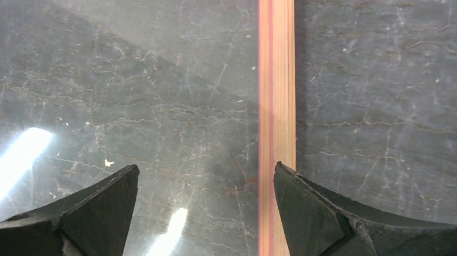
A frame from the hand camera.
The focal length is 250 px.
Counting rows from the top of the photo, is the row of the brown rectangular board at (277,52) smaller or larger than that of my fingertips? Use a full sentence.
The row number is smaller for the brown rectangular board at (277,52).
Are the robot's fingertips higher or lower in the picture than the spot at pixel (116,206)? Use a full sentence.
The robot's fingertips are higher in the picture.
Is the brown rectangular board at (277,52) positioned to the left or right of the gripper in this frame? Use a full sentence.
Relative to the end effector, the brown rectangular board falls on the right.
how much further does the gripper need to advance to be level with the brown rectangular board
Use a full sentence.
Along the tool axis, the brown rectangular board sits beyond the tool tip by 84 millimeters.
